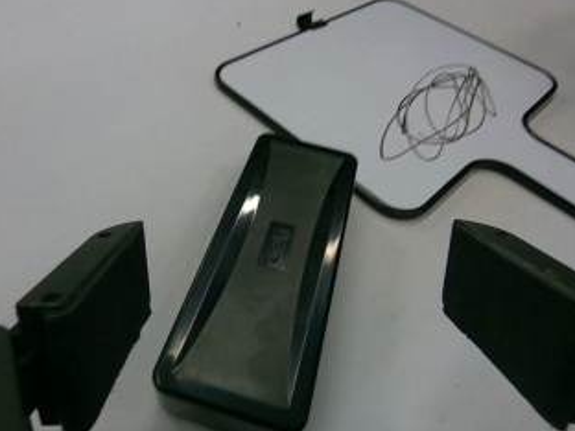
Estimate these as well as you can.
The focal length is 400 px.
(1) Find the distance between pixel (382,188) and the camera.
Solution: approx. 213 mm
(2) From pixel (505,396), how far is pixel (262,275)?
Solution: approx. 106 mm
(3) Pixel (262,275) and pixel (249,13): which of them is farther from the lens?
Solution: pixel (249,13)
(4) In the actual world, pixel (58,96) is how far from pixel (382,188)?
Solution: approx. 196 mm
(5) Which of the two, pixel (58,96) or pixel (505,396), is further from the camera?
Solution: pixel (58,96)
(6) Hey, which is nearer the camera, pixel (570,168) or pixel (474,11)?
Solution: pixel (570,168)
